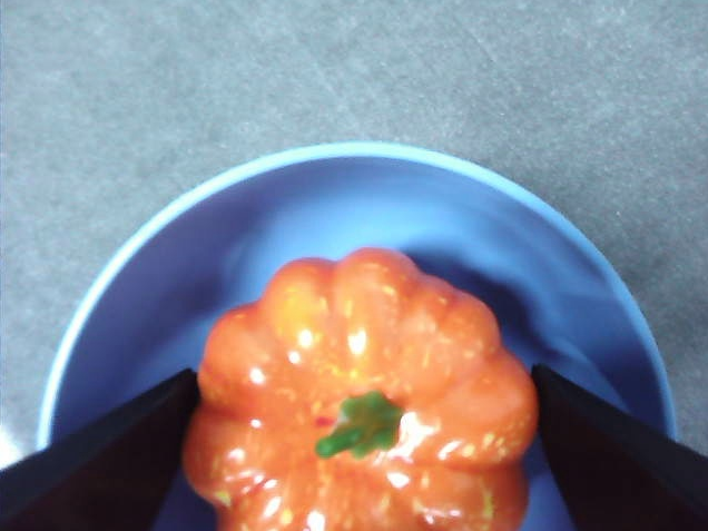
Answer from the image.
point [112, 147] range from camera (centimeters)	16.7
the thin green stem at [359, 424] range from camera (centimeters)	9.2
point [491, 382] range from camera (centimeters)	10.0
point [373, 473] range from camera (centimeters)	9.5
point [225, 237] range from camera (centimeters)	13.0
